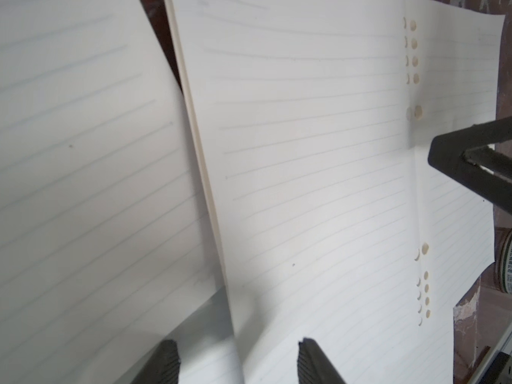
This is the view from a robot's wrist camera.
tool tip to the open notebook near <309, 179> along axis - 5.2 cm
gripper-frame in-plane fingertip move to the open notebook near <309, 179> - right 3.4 cm; up 4.5 cm
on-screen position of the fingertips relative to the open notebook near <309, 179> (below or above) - below
